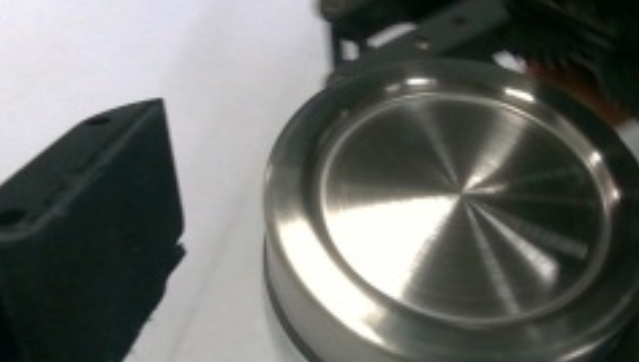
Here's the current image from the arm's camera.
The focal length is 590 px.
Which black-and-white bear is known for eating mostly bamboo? Giant panda
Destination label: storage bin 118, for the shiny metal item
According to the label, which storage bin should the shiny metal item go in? It should go in storage bin 118.
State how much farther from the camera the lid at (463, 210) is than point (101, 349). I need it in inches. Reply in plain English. Relative to the camera, the lid at (463, 210) is deeper than point (101, 349) by 1.0 in.
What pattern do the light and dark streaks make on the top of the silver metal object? Rays spreading from the center
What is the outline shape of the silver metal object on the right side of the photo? Round
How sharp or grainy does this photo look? The photo looks somewhat soft and grainy rather than crisp.
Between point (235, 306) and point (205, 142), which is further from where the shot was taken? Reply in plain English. Out of point (205, 142) and point (235, 306), the one further from the camera is point (205, 142).
